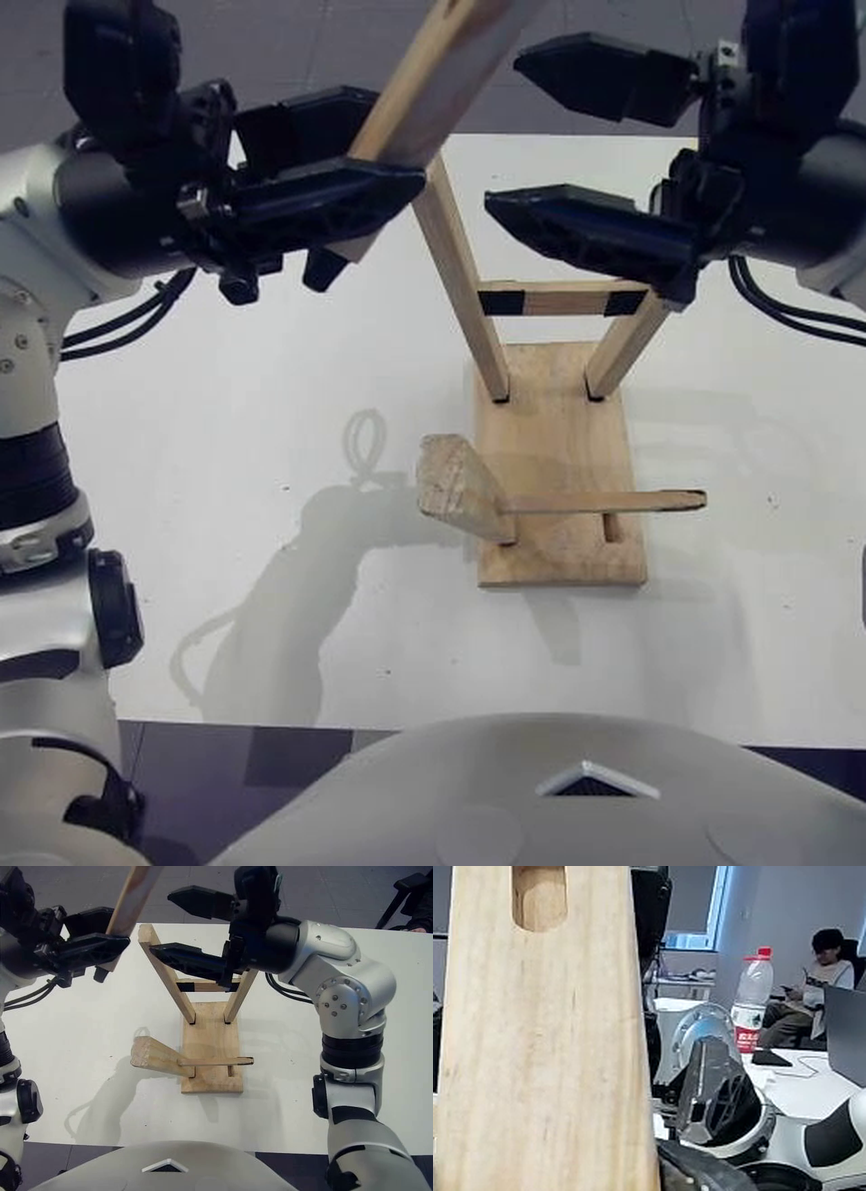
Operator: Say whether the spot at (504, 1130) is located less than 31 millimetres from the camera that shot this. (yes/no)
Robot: No.
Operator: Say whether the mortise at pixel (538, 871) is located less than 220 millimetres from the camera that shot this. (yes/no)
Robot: Yes.
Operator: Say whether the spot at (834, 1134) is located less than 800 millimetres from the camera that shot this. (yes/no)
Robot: Yes.
